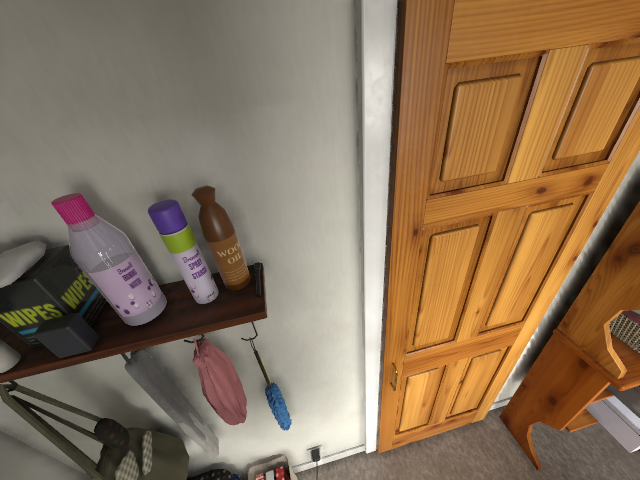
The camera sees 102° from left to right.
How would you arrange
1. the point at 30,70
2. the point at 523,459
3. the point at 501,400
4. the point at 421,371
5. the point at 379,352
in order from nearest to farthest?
the point at 30,70 < the point at 379,352 < the point at 421,371 < the point at 523,459 < the point at 501,400

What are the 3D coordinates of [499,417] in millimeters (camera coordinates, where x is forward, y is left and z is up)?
(1635, -1123, -1110)

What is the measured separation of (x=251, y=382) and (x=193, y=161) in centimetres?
81.0

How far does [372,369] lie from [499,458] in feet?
3.826

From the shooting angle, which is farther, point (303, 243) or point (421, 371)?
point (421, 371)

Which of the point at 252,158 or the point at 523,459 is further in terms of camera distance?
the point at 523,459

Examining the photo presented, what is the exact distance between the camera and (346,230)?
686 millimetres

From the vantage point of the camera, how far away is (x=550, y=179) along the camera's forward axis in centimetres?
68.0

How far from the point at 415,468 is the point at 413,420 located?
35.0 cm

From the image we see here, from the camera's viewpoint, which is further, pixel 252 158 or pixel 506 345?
pixel 506 345

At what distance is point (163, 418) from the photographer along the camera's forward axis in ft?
3.150

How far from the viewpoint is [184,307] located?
22.69 inches

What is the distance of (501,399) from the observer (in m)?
1.650

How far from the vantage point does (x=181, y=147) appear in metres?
0.498

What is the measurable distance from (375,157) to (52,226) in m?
0.673

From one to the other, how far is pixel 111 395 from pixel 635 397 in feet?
6.263

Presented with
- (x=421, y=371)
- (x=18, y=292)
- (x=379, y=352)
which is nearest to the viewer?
(x=18, y=292)

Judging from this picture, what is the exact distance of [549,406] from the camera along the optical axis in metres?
1.259

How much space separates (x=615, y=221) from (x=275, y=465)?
71.70 inches

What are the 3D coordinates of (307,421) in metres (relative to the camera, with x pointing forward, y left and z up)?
(1.227, 0.059, -0.852)

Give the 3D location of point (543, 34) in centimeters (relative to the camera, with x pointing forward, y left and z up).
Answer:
(48.4, -41.4, 38.1)

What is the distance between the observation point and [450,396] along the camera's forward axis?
1.316m

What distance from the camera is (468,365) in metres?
1.199
